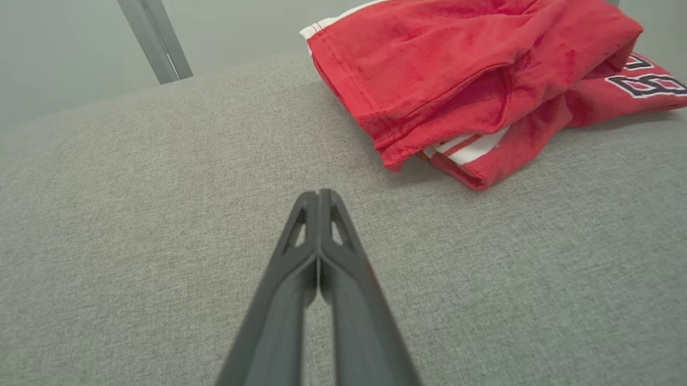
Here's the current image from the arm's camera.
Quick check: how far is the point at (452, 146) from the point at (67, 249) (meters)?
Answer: 0.256 meters.
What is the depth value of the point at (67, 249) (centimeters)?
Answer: 21.7 centimeters.
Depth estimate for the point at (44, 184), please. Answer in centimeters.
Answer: 27.1 centimeters.
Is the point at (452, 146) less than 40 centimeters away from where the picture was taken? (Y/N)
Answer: Y.
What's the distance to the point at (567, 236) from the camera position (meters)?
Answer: 0.196 meters.
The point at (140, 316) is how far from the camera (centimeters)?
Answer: 18.3 centimeters.
